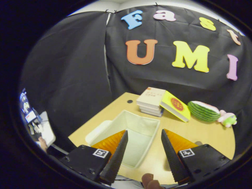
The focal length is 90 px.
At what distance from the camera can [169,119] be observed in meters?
0.53

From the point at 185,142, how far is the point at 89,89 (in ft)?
3.33

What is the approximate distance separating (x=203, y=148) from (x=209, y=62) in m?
0.88

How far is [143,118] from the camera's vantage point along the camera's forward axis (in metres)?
0.36

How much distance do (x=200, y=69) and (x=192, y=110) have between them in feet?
1.49

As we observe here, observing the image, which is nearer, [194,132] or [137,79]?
[194,132]

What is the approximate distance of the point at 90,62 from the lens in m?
0.85

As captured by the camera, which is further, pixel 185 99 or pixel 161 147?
pixel 185 99

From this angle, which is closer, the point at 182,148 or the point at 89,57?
the point at 182,148

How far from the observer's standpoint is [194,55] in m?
0.51

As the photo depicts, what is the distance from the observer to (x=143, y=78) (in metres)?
0.86

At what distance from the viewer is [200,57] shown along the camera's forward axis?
48.1 cm

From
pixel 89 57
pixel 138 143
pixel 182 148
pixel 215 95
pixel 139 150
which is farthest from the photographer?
pixel 89 57

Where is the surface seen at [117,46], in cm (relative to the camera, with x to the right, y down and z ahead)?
(-13.7, -62.7, 84.9)

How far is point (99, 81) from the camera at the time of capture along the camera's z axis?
995 millimetres

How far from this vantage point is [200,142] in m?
0.28

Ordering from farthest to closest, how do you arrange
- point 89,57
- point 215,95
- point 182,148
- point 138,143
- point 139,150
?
point 89,57 → point 215,95 → point 138,143 → point 139,150 → point 182,148

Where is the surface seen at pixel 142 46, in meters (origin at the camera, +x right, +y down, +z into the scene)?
(0.138, -0.554, 0.735)

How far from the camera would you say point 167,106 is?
0.50 meters

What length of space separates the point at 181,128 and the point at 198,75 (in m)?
0.57

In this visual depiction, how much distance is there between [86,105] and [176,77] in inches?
41.04

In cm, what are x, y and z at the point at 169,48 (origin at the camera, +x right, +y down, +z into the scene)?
(37.3, -50.2, 61.1)

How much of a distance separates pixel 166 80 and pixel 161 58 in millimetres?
254
